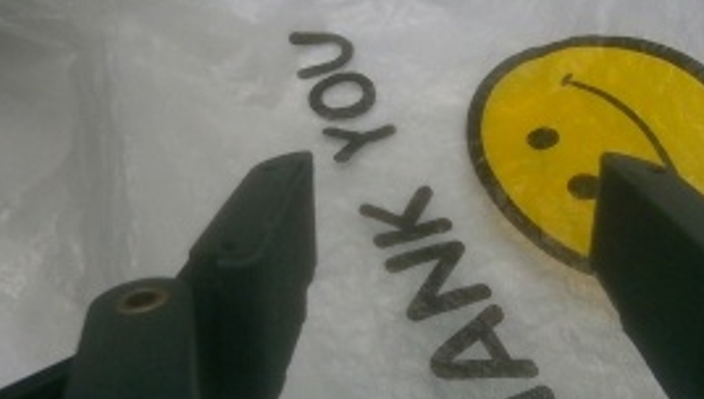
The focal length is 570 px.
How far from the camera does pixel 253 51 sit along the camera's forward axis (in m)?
0.263

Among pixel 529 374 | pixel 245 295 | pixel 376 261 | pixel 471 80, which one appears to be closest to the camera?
pixel 245 295

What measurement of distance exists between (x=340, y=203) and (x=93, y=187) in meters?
0.093

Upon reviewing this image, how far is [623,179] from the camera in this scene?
0.087 metres

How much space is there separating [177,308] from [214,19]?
0.772 feet

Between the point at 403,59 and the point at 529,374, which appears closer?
the point at 529,374

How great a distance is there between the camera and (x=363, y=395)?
0.178 metres

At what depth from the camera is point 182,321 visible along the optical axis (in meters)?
0.066

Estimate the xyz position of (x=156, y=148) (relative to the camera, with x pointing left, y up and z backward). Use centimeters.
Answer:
(7.7, 2.1, -23.4)

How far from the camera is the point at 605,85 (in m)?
0.234

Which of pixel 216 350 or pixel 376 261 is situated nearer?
pixel 216 350

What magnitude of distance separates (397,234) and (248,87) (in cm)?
9.7

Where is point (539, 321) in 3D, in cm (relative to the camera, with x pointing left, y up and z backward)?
(-6.2, -4.0, -18.8)

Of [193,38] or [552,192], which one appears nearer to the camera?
[552,192]

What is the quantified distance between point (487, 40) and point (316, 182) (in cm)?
11.2

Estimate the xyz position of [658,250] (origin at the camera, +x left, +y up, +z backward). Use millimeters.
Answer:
(-44, -7, -78)

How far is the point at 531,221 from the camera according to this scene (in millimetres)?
206

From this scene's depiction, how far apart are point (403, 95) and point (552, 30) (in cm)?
8.4

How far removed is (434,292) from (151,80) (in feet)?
0.509

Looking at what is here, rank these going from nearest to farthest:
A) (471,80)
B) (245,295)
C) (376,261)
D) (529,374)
(245,295) → (529,374) → (376,261) → (471,80)

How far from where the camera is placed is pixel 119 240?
0.694 ft

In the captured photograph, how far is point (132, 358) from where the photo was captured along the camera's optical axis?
61 millimetres

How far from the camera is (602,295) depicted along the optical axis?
0.191m
